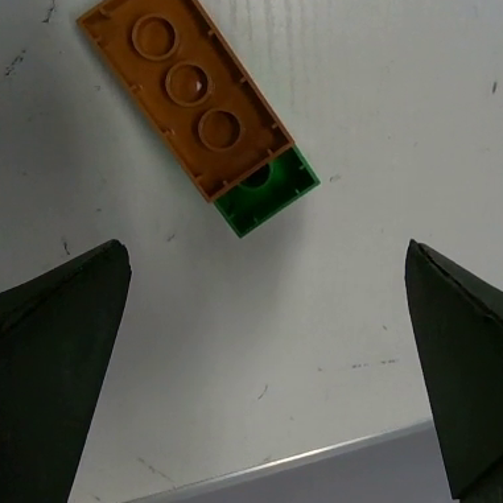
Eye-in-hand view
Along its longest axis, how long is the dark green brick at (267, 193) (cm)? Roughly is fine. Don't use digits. three centimetres
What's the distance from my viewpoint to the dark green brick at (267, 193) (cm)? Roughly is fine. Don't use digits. sixteen centimetres
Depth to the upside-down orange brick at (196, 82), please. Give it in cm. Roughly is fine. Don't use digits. fifteen centimetres
